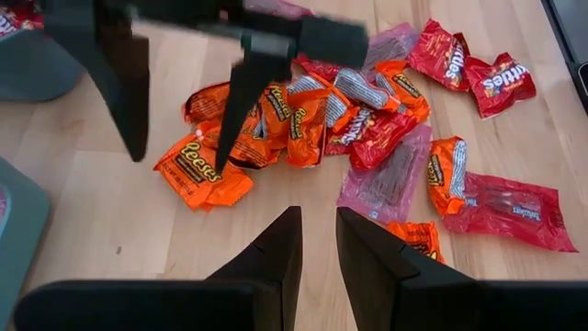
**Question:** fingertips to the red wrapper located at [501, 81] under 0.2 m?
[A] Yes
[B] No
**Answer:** [B]

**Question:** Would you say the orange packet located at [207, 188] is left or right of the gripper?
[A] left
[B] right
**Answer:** [A]

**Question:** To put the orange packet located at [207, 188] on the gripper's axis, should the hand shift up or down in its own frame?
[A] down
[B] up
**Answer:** [A]

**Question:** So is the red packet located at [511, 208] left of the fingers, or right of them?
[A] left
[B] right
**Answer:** [B]

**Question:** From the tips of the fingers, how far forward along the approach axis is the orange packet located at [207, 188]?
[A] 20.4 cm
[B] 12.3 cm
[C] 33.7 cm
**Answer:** [B]

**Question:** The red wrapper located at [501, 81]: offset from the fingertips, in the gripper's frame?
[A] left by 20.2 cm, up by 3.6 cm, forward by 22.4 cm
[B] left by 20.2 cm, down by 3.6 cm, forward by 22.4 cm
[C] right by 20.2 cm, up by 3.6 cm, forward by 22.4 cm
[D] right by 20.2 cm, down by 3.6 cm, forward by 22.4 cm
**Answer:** [C]

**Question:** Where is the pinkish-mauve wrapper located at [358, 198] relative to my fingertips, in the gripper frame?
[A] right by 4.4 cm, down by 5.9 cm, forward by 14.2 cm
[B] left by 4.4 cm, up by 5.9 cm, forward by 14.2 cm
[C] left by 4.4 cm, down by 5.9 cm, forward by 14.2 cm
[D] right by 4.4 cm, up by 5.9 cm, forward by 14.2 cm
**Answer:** [A]

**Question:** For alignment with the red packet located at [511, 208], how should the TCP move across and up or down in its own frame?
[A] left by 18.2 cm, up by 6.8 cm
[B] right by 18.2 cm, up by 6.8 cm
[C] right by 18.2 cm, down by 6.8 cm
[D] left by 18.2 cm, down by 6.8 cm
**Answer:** [C]

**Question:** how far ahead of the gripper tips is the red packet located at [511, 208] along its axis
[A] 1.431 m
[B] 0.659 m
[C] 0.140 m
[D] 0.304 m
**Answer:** [C]

